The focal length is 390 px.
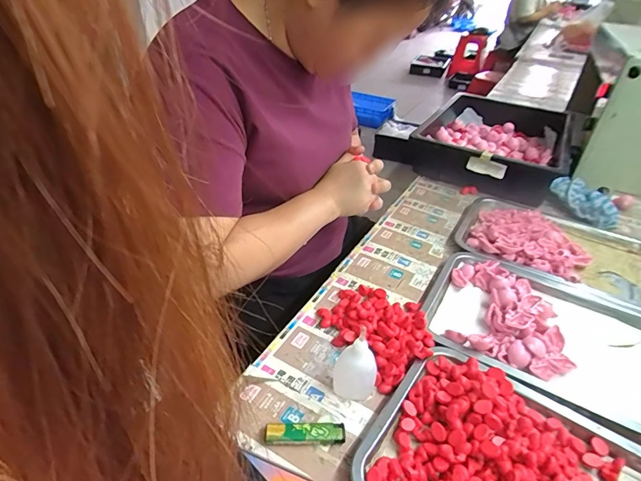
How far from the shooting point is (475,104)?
4.386ft

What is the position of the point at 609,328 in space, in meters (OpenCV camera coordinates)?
(0.417, 0.126, 0.571)

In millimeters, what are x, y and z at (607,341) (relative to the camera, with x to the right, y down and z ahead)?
(399, 140, 551)

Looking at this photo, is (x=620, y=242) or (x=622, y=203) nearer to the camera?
(x=620, y=242)

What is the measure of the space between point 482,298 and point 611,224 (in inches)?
16.47

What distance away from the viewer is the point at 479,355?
0.486 metres

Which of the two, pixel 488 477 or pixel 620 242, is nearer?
pixel 488 477

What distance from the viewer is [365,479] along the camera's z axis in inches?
14.08

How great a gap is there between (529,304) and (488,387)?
20.5 centimetres

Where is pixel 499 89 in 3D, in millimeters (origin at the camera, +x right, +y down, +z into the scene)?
(935, -783, 2060)

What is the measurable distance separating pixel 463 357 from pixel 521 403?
0.076 meters

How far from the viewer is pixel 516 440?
0.384 meters

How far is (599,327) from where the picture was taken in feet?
1.867

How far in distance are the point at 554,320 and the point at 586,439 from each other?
0.586ft

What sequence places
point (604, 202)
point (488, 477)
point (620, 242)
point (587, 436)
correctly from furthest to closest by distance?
point (604, 202), point (620, 242), point (587, 436), point (488, 477)

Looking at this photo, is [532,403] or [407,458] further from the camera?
[532,403]

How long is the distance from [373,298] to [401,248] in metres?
0.169

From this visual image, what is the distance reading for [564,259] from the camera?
0.681 metres

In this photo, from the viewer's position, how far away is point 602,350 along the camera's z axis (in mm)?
538

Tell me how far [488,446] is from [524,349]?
0.162 m

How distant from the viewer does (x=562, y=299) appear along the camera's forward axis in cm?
61.2

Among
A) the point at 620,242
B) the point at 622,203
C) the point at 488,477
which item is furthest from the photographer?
the point at 622,203

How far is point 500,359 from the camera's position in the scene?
1.595 ft
